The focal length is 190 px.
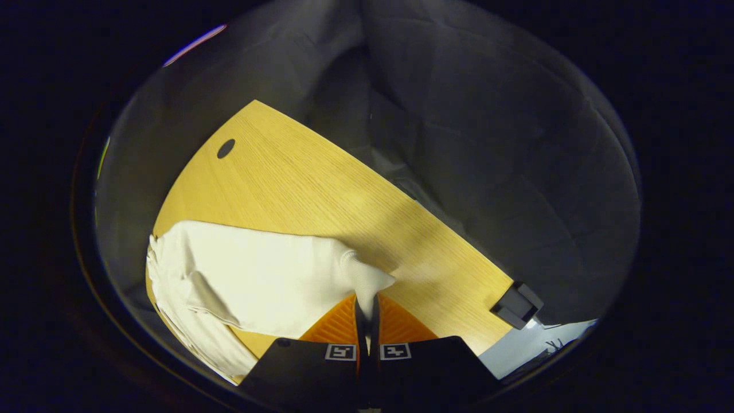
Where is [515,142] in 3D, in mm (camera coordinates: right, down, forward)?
(332, -175, 289)

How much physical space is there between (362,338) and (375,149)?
941 millimetres

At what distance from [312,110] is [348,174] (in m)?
0.434

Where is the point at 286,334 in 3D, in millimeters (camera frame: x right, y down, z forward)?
(-105, 179, 169)

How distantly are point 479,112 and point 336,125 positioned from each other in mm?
515

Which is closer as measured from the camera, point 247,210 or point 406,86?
point 247,210

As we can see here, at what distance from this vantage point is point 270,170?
0.813ft

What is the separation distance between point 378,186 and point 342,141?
644 mm

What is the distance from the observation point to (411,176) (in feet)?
3.029

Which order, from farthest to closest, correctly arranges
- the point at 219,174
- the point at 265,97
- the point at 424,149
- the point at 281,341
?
the point at 424,149 → the point at 265,97 → the point at 219,174 → the point at 281,341

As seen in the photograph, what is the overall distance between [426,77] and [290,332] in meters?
0.602

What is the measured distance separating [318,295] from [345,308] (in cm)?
8.7

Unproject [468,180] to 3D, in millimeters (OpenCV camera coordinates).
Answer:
(325, -112, 528)

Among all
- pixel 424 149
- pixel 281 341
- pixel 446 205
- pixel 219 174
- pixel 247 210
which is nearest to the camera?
pixel 281 341

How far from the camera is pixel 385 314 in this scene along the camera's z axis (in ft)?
0.343

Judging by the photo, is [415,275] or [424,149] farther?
[424,149]

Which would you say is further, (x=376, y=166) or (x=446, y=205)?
(x=376, y=166)

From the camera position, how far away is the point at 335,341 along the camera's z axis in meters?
0.072

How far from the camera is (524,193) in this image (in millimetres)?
377

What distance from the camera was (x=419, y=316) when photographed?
0.163 metres

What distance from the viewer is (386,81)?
411mm

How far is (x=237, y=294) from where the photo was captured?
0.191 meters

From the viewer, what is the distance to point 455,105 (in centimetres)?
33.2
